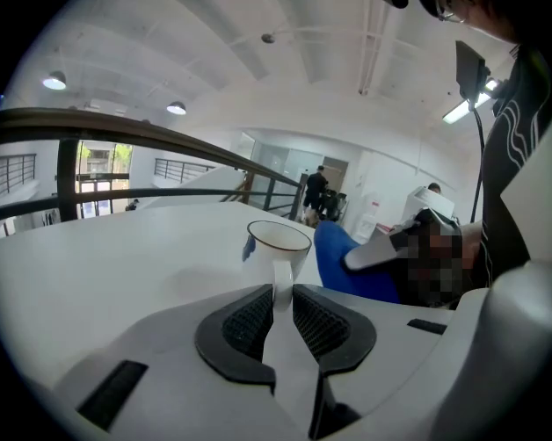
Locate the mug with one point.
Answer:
(279, 248)

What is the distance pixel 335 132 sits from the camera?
8.029ft

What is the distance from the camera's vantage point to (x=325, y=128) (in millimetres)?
2504

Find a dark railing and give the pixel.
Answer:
[128, 129]

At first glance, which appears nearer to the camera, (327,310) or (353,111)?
(327,310)

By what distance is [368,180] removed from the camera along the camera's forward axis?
238.9 centimetres

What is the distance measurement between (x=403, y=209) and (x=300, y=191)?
7.629 ft

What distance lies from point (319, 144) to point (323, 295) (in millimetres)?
4401

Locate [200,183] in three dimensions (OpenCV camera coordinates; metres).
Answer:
(-1.351, -0.671, 2.177)

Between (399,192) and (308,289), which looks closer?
(308,289)

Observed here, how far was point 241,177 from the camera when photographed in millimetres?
3147

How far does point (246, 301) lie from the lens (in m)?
0.077

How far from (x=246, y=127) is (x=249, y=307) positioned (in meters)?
4.133

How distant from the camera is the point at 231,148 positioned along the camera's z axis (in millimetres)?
3611

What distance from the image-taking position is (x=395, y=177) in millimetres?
2158

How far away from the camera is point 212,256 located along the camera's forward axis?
232mm

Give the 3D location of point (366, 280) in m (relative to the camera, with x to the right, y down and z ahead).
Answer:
(0.087, 0.059, 0.108)

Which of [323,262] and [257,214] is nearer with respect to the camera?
[323,262]

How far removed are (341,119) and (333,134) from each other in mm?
413
